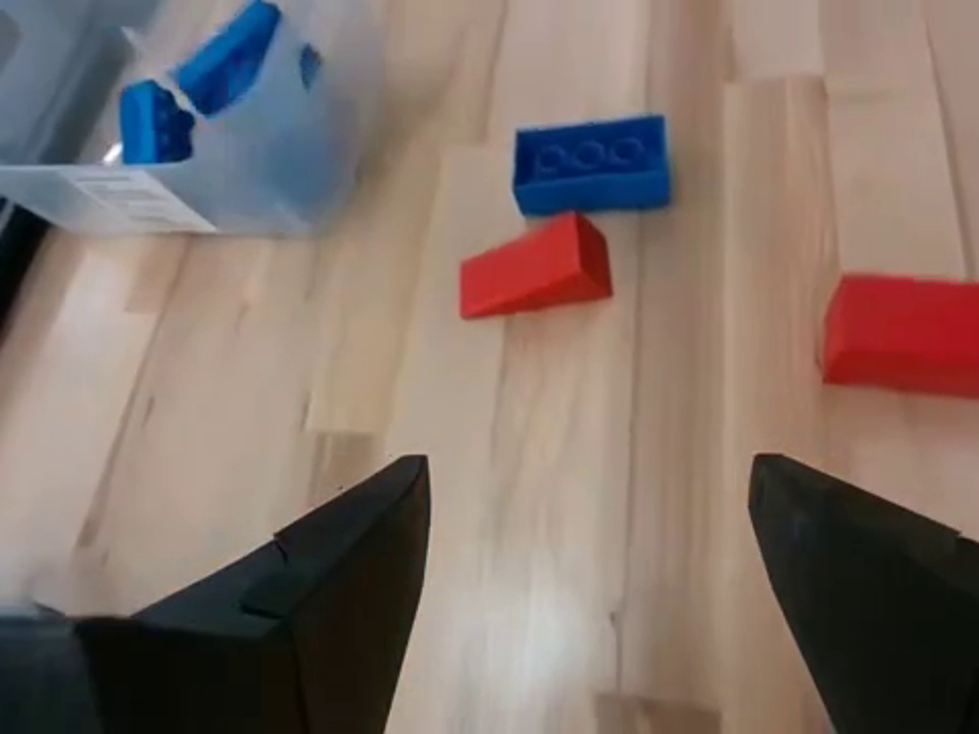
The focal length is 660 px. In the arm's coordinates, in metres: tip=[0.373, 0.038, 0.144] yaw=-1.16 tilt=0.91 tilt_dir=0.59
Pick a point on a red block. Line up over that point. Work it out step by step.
Red block: at (941, 337)
Spot straight below the gripper: (649, 626)
Error right in the picture: about 0.102 m
Error up in the picture: about 0.076 m
Picture right, in the arm's axes = (cos(yaw), sin(yaw)) = (cos(-1.16), sin(-1.16)) = (0.399, -0.917)
Picture up, in the arm's axes = (-sin(yaw), cos(yaw)) = (0.917, 0.399)
Move = error right * picture right + error up * picture up = 0.102 * (0.399, -0.917) + 0.076 * (0.917, 0.399) = (0.110, -0.063) m
Goal = tip + move = (0.373, 0.038) + (0.110, -0.063) = (0.483, -0.025) m
Distance to move = sqrt(0.110^2 + (-0.063)^2) = 0.127 m
Lined up before the move (within 0.02 m)? 0.127 >= 0.02, so no
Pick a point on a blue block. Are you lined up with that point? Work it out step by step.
Blue block: at (592, 166)
Spot straight below the gripper: (649, 626)
Error right in the picture: about -0.003 m
Error up in the picture: about 0.173 m
Picture right, in the arm's axes = (cos(yaw), sin(yaw)) = (cos(-1.16), sin(-1.16)) = (0.399, -0.917)
Picture up, in the arm's axes = (-sin(yaw), cos(yaw)) = (0.917, 0.399)
Move = error right * picture right + error up * picture up = -0.003 * (0.399, -0.917) + 0.173 * (0.917, 0.399) = (0.157, 0.072) m
Goal = tip + move = (0.373, 0.038) + (0.157, 0.072) = (0.530, 0.110) m
Distance to move = sqrt(0.157^2 + 0.072^2) = 0.173 m
Lined up (within 0.02 m)? 0.173 >= 0.02, so no
